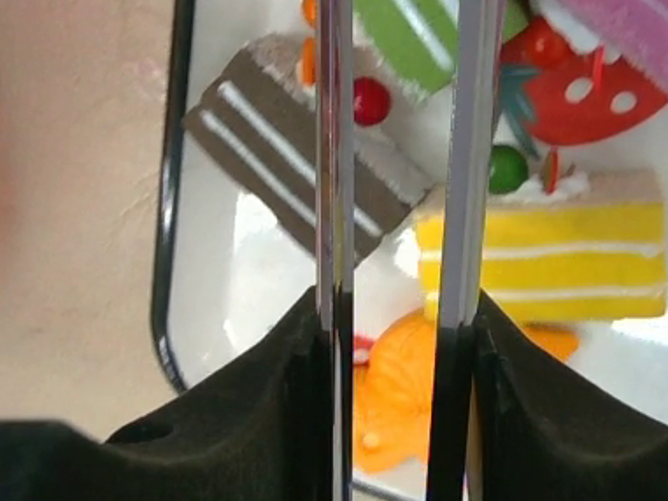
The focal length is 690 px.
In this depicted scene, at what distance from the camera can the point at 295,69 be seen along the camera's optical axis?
0.602ft

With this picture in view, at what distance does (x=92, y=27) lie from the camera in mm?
227

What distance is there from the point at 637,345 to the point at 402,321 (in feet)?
0.236

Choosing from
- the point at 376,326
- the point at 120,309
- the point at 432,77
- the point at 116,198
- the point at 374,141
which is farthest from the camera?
the point at 120,309

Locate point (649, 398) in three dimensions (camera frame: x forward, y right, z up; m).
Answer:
(0.208, 0.098, -0.046)

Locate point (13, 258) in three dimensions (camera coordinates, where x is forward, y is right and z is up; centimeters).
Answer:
(28.0, -12.4, -0.3)

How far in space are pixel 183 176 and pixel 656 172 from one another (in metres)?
0.141

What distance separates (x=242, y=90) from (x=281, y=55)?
14mm

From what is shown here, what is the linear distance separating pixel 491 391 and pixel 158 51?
6.84 inches

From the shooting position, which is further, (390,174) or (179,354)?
(179,354)

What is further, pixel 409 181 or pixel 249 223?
pixel 249 223

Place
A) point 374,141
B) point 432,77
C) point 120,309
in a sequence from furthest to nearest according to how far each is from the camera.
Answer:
point 120,309 → point 374,141 → point 432,77

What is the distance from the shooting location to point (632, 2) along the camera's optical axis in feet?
0.474

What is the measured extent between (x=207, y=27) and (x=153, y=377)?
14.4 cm

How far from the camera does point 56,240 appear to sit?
269mm

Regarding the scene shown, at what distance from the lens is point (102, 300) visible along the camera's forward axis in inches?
10.75

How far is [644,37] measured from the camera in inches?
5.76

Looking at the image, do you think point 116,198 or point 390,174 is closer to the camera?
point 390,174

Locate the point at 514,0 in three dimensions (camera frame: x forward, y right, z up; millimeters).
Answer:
(158, 43, 60)

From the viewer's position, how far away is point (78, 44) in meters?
0.232

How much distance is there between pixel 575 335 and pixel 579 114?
0.224ft

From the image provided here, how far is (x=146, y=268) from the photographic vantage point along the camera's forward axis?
260 mm

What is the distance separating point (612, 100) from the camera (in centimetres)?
17.8
